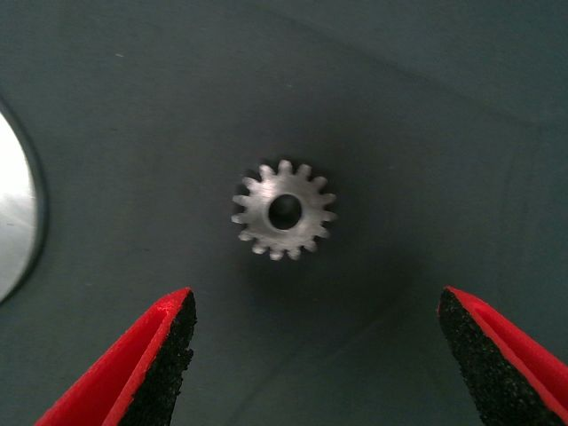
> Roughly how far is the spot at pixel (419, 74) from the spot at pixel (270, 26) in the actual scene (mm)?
approx. 71 mm
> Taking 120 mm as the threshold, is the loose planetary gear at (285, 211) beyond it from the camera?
yes
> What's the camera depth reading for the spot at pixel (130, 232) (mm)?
approx. 159 mm
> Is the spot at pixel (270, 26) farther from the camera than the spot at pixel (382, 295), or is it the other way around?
the spot at pixel (382, 295)
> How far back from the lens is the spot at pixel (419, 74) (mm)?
approx. 156 mm
